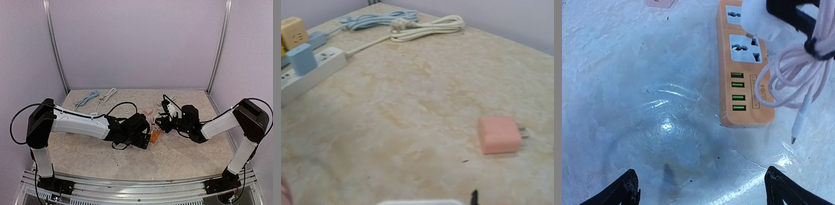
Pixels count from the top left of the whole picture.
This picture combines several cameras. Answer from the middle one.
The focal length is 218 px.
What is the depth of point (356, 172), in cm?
24.0
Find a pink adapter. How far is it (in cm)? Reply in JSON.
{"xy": [500, 135], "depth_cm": 22.8}
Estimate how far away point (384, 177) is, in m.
0.233
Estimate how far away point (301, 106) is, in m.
0.339
